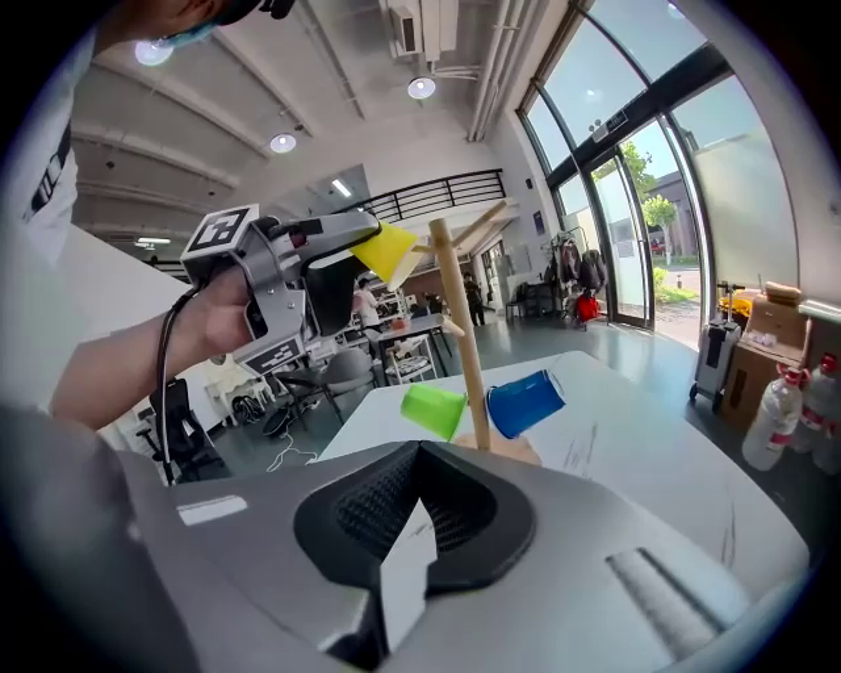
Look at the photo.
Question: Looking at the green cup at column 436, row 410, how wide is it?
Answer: Probably around 5.5 cm.

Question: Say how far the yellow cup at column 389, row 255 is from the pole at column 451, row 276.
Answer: Just about 6.8 cm.

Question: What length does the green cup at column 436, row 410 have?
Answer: around 7.8 cm

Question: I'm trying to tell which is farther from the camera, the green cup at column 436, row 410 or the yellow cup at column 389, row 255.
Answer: Farther: the green cup

